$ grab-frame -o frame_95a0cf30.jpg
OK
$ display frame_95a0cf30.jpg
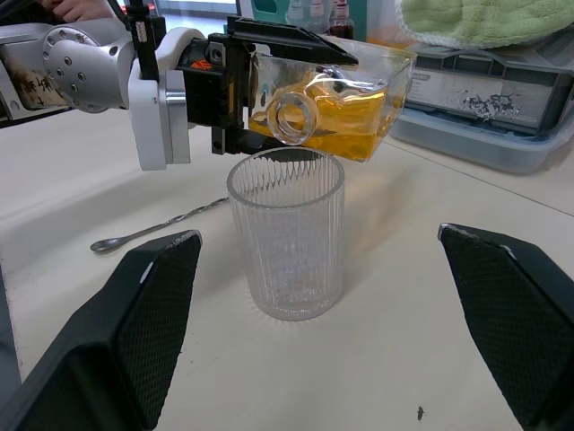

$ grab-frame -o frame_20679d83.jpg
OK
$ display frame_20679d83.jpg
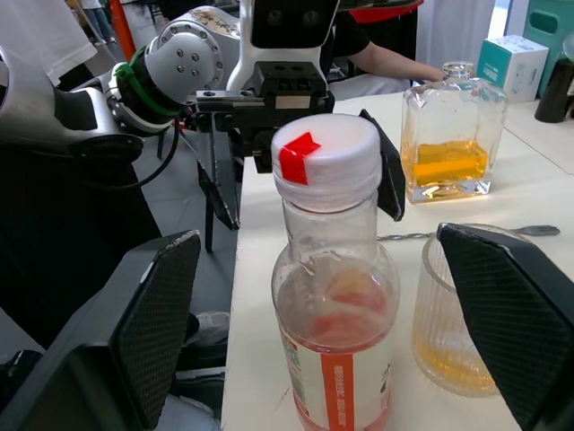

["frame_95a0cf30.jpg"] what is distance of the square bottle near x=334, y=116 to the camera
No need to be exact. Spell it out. Twenty-one centimetres.
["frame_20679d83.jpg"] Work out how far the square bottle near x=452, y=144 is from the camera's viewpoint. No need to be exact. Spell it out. Thirty-seven centimetres.
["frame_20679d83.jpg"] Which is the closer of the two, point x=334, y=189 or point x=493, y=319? Point x=493, y=319.
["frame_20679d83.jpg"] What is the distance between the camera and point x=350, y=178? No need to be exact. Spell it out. Eleven centimetres.
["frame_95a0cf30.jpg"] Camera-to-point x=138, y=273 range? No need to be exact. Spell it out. Seven centimetres.
